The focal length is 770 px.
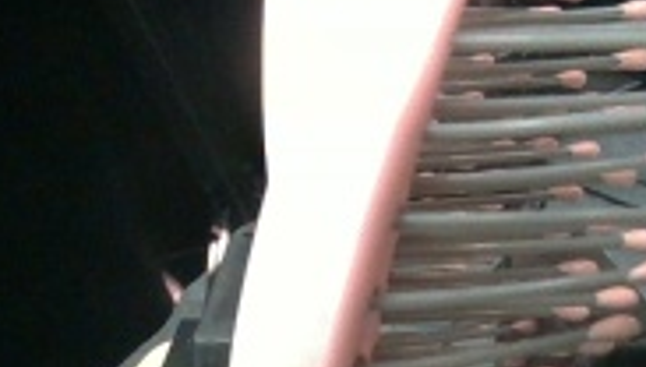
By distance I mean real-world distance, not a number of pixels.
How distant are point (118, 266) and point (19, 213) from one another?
0.224m

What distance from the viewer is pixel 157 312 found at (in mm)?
1480

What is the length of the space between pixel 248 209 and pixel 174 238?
156 millimetres

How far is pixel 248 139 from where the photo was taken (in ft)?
5.004

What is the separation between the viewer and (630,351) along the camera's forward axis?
0.073 meters

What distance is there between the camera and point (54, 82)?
50.98 inches

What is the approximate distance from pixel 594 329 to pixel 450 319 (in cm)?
1.4

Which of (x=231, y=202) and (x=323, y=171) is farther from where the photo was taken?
(x=231, y=202)

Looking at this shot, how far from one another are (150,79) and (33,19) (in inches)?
8.50

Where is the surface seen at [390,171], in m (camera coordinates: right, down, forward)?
(0.005, -0.001, 0.058)

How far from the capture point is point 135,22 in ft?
4.335

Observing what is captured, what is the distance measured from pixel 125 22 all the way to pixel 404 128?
1343 mm

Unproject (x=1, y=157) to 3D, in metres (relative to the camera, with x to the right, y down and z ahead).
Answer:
(-0.505, -0.040, 1.215)

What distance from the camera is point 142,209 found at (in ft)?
4.752

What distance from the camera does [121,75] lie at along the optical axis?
1407mm

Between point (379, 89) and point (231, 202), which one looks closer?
point (379, 89)

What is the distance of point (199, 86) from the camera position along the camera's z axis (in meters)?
1.416

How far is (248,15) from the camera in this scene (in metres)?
1.485

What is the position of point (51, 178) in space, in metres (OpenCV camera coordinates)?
(-0.453, -0.007, 1.287)

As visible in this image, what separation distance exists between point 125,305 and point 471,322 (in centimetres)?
141.1
